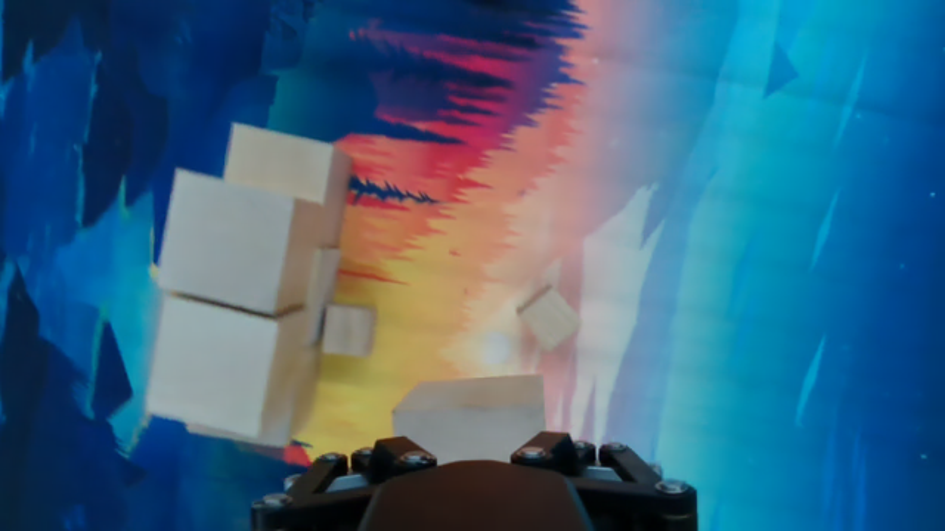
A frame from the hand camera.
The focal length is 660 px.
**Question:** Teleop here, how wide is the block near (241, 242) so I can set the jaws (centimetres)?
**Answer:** 7.6cm

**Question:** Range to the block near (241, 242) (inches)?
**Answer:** 13.2in

